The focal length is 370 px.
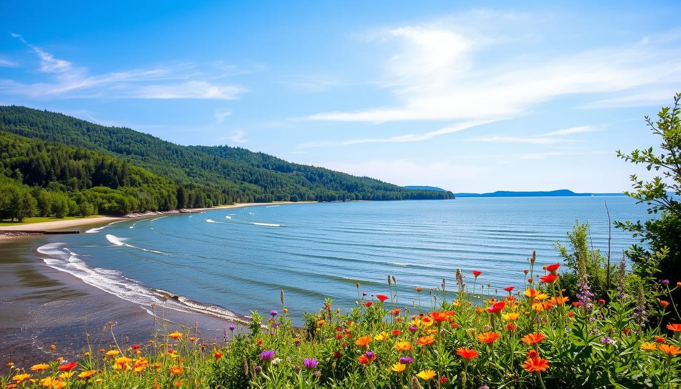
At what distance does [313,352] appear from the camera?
4340 mm

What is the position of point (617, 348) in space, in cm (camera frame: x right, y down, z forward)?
(160, 89, 213)

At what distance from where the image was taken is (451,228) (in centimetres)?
5891

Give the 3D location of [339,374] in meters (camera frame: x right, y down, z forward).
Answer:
(-0.01, 1.55, 3.17)

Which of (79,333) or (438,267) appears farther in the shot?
(438,267)

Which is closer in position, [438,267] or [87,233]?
[438,267]

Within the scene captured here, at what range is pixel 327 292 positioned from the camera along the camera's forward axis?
66.6 ft

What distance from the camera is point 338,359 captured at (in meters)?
3.15

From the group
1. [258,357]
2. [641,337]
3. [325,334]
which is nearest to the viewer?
[641,337]

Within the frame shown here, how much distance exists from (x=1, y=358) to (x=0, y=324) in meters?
5.03

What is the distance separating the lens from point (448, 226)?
63.0 m

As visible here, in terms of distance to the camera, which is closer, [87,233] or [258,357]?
[258,357]

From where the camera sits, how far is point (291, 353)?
403 cm

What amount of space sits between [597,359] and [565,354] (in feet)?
0.56

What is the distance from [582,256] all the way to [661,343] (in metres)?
0.77

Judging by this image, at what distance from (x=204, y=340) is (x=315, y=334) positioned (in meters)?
8.07

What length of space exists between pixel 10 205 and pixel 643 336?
86908 millimetres

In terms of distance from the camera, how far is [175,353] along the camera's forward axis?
5.22 meters

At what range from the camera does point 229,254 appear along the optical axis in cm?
3497

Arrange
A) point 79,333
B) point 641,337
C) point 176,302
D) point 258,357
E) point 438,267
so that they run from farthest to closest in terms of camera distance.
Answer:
point 438,267 > point 176,302 > point 79,333 > point 258,357 > point 641,337

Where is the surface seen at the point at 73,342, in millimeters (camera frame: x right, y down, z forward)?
(-8959, 4951, 12328)

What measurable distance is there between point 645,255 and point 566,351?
6.10 metres

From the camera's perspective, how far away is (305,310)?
16.8 m
